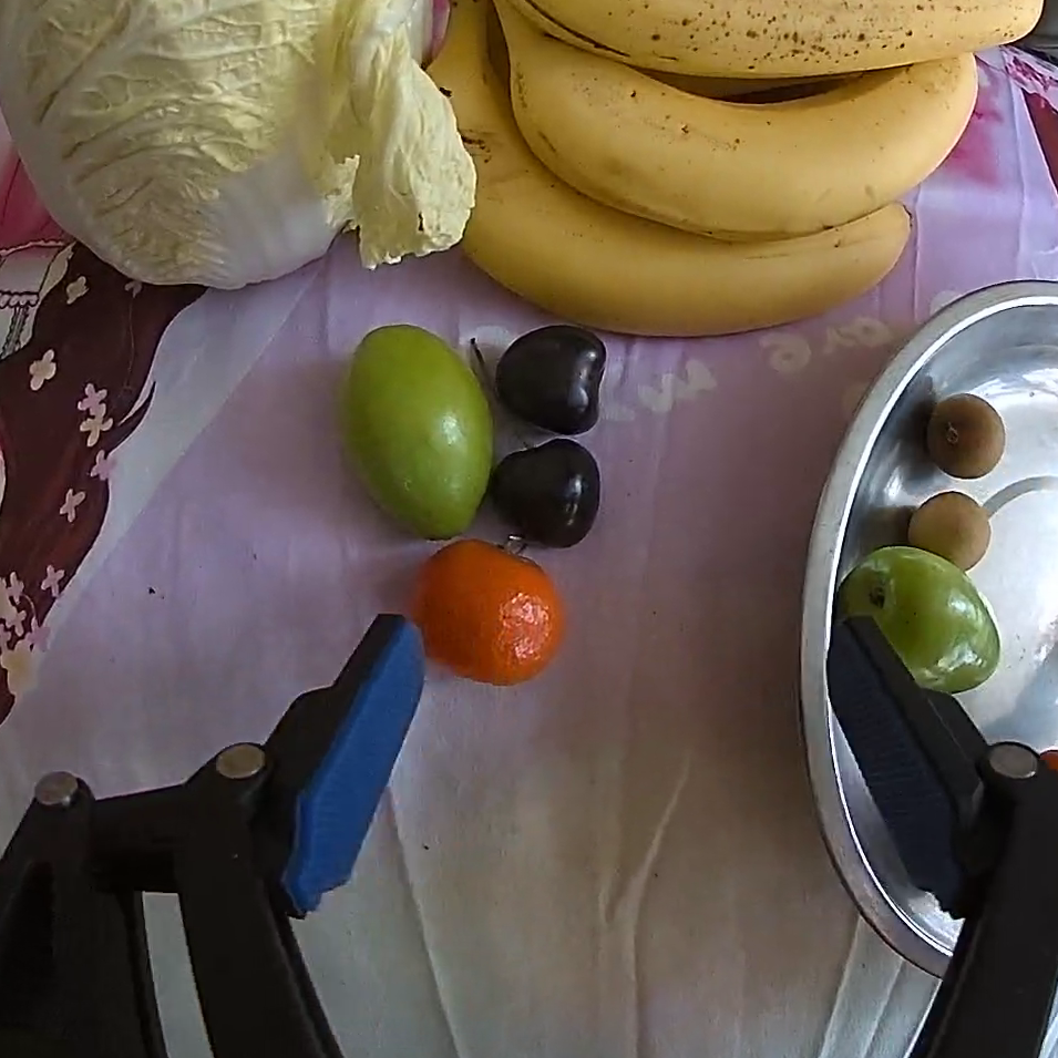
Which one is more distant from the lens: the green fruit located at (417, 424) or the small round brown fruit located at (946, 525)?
small round brown fruit
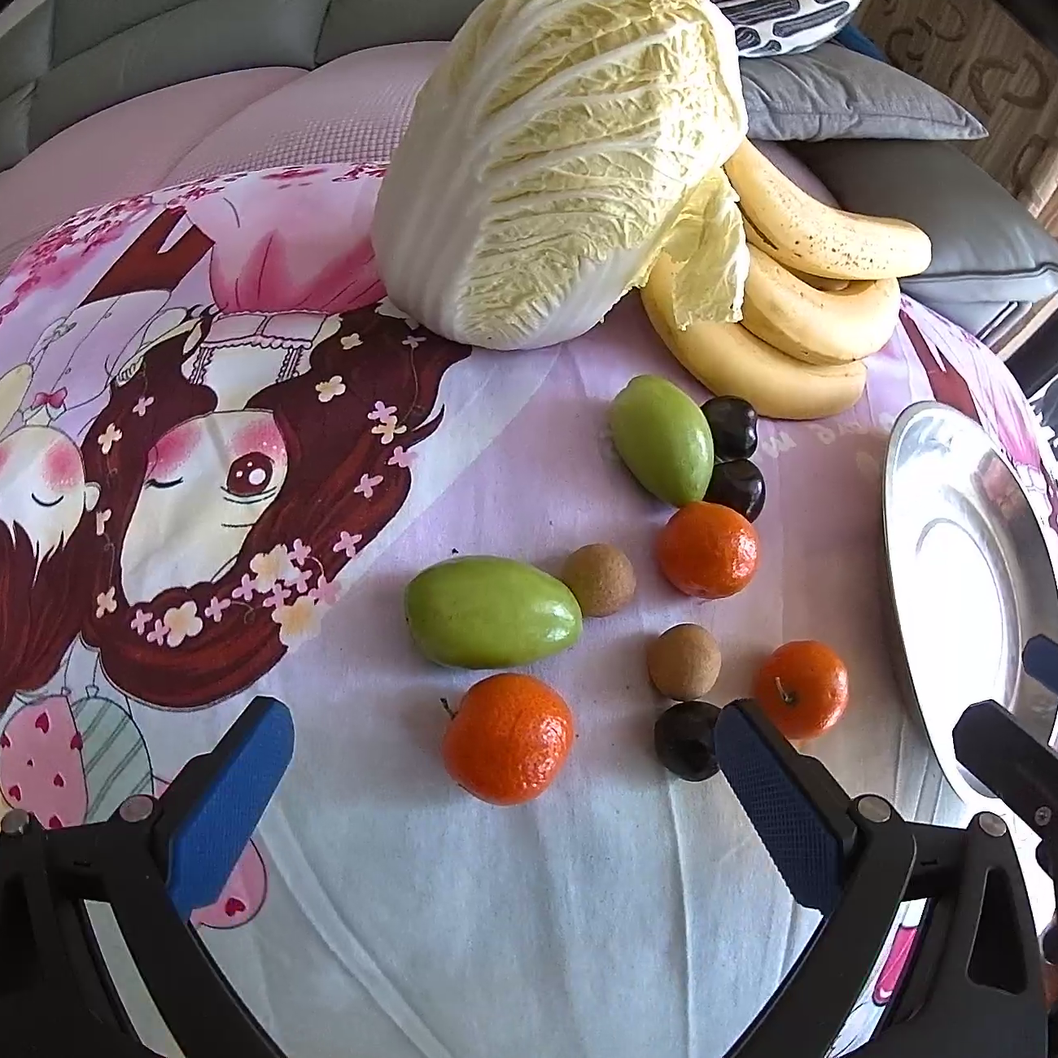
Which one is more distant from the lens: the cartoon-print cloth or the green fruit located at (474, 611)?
cartoon-print cloth
